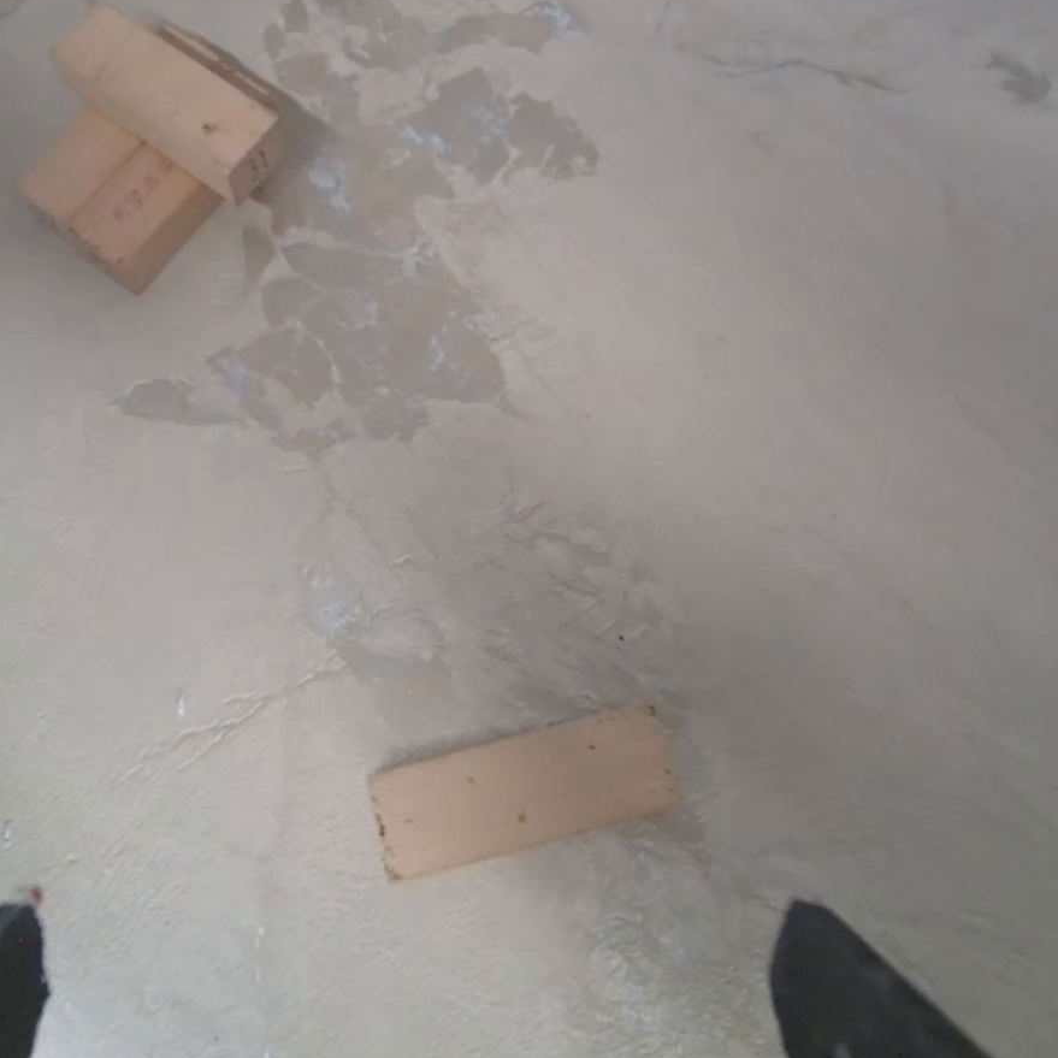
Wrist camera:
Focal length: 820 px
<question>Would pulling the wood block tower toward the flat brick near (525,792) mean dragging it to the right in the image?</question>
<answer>Yes</answer>
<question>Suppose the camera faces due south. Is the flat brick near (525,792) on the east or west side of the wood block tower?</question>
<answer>West</answer>
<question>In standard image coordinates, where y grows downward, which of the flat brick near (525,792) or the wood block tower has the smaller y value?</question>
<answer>The wood block tower</answer>
